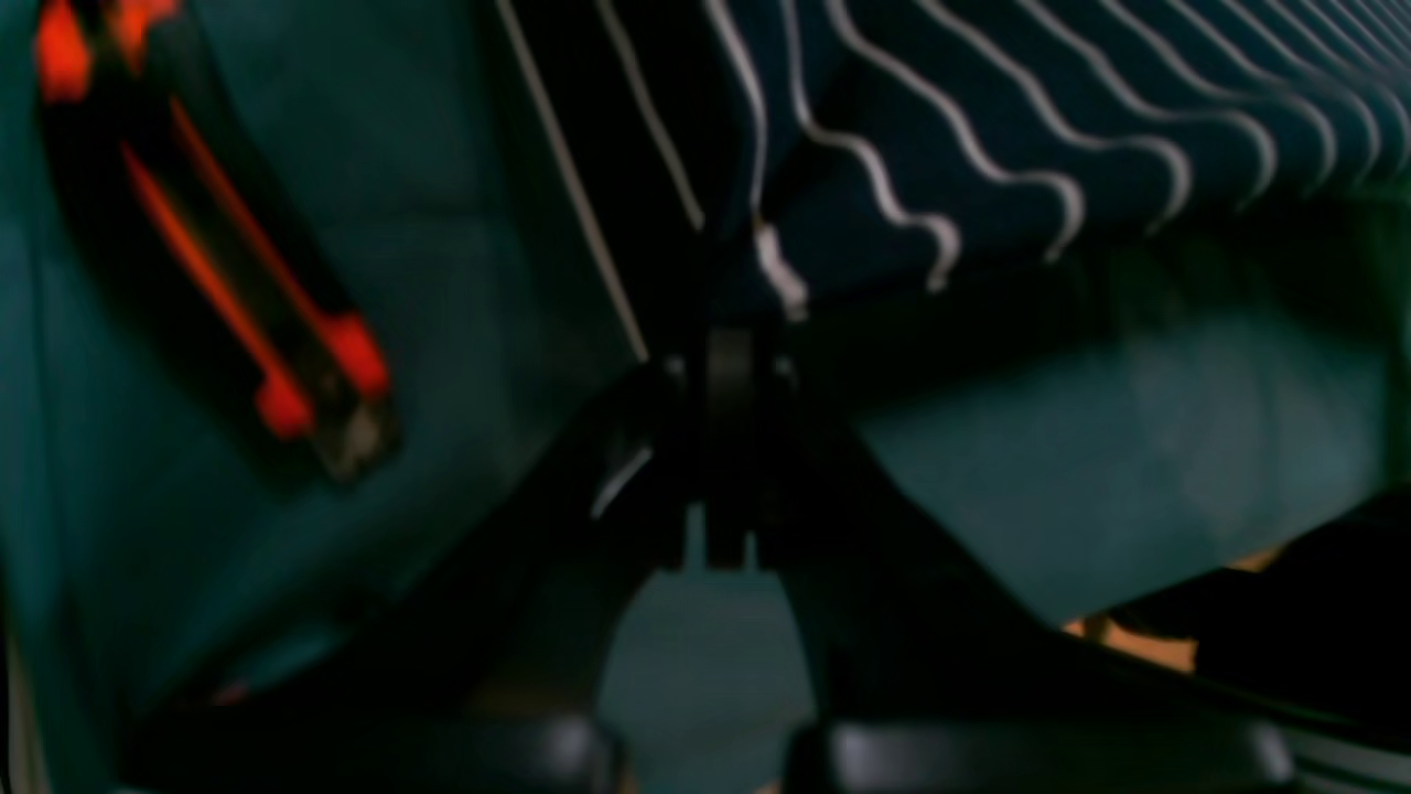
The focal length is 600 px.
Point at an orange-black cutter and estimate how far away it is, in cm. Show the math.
Position in the image: (135, 106)
Opposite edges: (136, 276), (283, 192)
Span in the image = sqrt((283 - 136)^2 + (276 - 192)^2) = 169 px
Physical span ≈ 4.0 cm
Depth = focal length * physical span / span in the image = 600 * 4.0 / 169 = 14.2 cm
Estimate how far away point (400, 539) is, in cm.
16.3
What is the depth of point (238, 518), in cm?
15.1
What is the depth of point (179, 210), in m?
0.14
